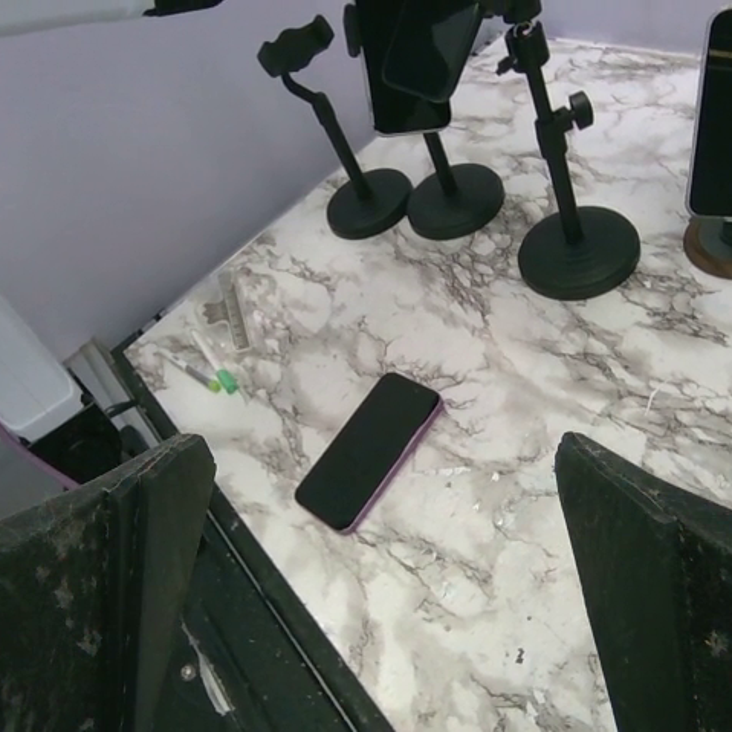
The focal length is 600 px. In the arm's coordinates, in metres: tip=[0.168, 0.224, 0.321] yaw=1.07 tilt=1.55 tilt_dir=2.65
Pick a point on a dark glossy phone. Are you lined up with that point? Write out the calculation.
Dark glossy phone: at (393, 417)
Going straight down, the gripper lands at: (556, 689)
Gap right in the picture: about -0.106 m
Gap up in the picture: about 0.223 m
Picture right, in the arm's axes = (cos(yaw), sin(yaw)) = (cos(1.07), sin(1.07)) = (0.480, 0.877)
Picture up, in the arm's axes = (-sin(yaw), cos(yaw)) = (-0.877, 0.480)
Move = gap right * picture right + gap up * picture up = -0.106 * (0.480, 0.877) + 0.223 * (-0.877, 0.480) = (-0.246, 0.014) m
New position = tip + move = (0.168, 0.224) + (-0.246, 0.014) = (-0.078, 0.238) m
Length of the move = sqrt((-0.246)^2 + 0.014^2) = 0.246 m
Lined up (within 0.02 m)? 0.246 >= 0.02, so no
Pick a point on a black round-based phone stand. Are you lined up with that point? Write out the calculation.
Black round-based phone stand: at (570, 272)
Going straight down, the gripper lands at: (556, 689)
Gap right in the picture: about 0.071 m
Gap up in the picture: about 0.334 m
Picture right, in the arm's axes = (cos(yaw), sin(yaw)) = (cos(1.07), sin(1.07)) = (0.480, 0.877)
Picture up, in the arm's axes = (-sin(yaw), cos(yaw)) = (-0.877, 0.480)
Move = gap right * picture right + gap up * picture up = 0.071 * (0.480, 0.877) + 0.334 * (-0.877, 0.480) = (-0.259, 0.223) m
New position = tip + move = (0.168, 0.224) + (-0.259, 0.223) = (-0.091, 0.447) m
Length of the move = sqrt((-0.259)^2 + 0.223^2) = 0.342 m
Lined up (within 0.02 m)? 0.342 >= 0.02, so no
